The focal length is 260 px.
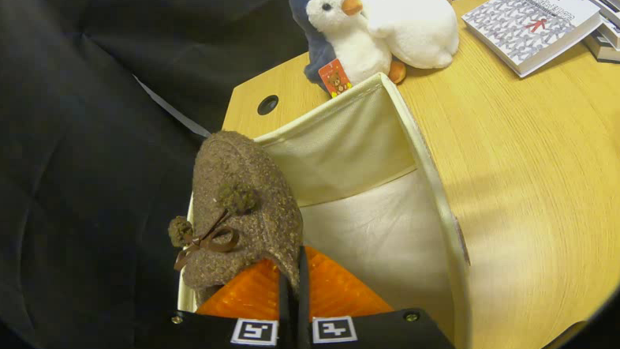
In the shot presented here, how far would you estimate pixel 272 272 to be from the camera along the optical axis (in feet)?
0.392

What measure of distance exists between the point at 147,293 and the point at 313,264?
79.5 centimetres

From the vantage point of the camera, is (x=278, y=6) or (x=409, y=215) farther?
(x=278, y=6)

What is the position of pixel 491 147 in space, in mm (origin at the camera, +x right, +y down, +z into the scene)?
(219, -31, 255)

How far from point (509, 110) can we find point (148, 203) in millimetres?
884

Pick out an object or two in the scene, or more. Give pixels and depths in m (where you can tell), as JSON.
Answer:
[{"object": "white plush duck", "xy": [413, 18], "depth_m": 0.259}, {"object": "storage box", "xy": [386, 224], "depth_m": 0.287}, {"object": "brown felt shoe", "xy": [244, 212], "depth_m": 0.139}, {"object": "light wooden table", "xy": [539, 170]}, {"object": "plush penguin", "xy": [338, 26], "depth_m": 0.268}]

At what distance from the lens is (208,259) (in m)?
0.133

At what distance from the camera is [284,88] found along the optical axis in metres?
0.526

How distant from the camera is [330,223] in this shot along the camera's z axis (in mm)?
327

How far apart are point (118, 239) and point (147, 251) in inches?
4.19

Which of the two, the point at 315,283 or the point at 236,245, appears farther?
the point at 236,245

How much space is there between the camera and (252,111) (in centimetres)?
55.8

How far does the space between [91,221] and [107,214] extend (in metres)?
0.061

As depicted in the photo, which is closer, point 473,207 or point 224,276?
point 224,276

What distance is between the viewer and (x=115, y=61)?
567 mm

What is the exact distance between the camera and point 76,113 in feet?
1.560

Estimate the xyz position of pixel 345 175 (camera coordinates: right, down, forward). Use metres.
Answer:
(0.038, 0.002, 0.275)

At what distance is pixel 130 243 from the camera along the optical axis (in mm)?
605
